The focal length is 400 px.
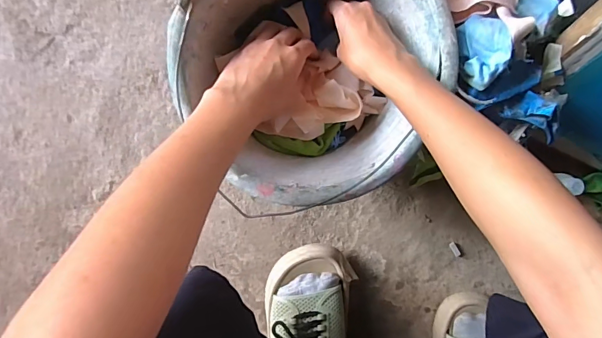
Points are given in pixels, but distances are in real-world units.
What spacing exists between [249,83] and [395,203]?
27.8 centimetres

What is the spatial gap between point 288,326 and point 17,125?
0.397 meters

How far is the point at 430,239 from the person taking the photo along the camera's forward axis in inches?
20.86

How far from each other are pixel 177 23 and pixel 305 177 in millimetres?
178

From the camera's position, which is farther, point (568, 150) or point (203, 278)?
point (568, 150)

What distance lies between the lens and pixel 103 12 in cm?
49.9

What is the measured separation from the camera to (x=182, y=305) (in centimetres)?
37.3

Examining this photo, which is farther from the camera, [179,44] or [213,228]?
[213,228]

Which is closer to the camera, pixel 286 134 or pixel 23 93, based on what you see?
pixel 286 134

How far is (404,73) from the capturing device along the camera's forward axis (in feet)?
1.055

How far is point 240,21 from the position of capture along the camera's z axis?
0.428m

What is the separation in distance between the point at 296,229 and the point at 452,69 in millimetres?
286

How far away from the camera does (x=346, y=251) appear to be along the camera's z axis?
53.4 cm

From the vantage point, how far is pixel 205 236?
52.8 centimetres

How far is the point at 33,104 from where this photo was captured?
50.9 centimetres

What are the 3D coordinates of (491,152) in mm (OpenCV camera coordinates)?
(127, -11, 255)

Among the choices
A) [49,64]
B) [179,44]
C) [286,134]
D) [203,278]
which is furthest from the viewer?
[49,64]

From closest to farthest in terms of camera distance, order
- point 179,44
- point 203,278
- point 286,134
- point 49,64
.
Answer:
1. point 179,44
2. point 203,278
3. point 286,134
4. point 49,64

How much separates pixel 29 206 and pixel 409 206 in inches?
18.54

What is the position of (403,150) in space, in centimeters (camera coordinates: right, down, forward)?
(9.5, -1.7, 35.7)

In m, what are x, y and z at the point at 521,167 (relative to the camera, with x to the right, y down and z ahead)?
(0.140, -0.001, 0.240)

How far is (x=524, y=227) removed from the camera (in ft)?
0.750

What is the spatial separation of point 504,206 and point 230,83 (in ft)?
0.749
